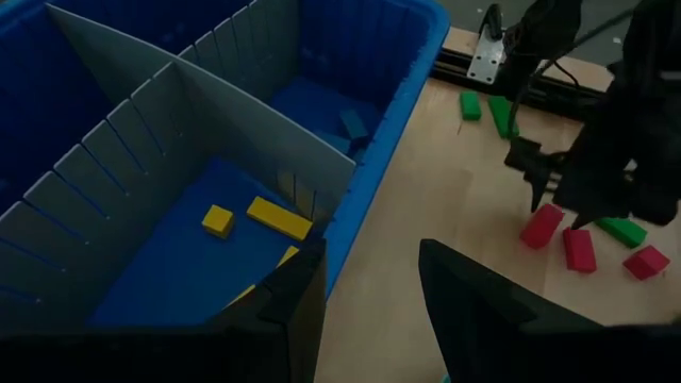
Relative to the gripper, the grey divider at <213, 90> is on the left.
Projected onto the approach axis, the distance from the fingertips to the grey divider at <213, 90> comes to 29.6 cm.
